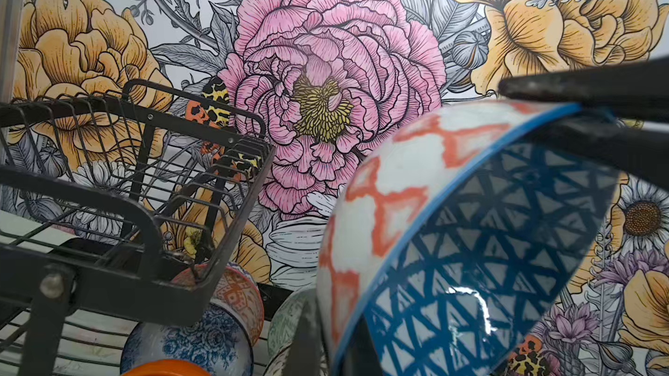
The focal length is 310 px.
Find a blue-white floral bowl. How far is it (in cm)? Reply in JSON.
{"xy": [211, 345], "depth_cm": 33.5}
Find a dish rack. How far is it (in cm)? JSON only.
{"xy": [84, 265], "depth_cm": 11.9}
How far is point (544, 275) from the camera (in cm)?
12.9
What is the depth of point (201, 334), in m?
0.333
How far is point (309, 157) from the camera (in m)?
0.482
